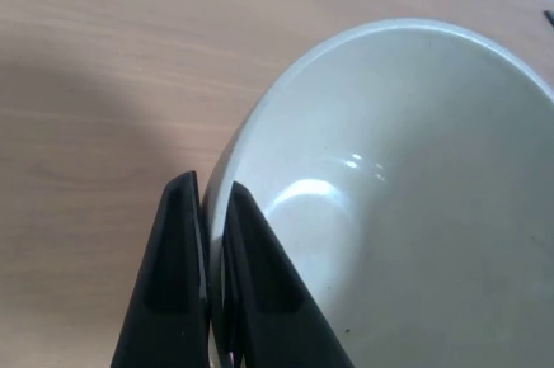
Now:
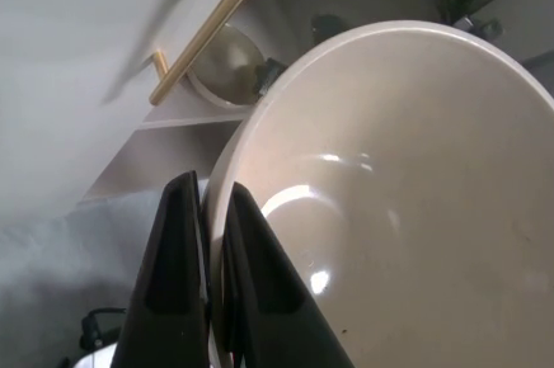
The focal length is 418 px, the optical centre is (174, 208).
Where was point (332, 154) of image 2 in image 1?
moved
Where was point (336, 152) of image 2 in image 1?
moved
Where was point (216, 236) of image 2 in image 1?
on the gripper
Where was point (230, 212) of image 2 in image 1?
on the gripper
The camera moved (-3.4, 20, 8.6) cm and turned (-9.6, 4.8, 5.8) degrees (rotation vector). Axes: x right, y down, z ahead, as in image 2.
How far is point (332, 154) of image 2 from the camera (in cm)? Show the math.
Match in image 1: it moved, so can't triangulate
Depth by eye ≈ 16.5 cm
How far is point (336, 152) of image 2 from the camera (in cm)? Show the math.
Match in image 1: it moved, so can't triangulate
Depth by eye ≈ 16.5 cm
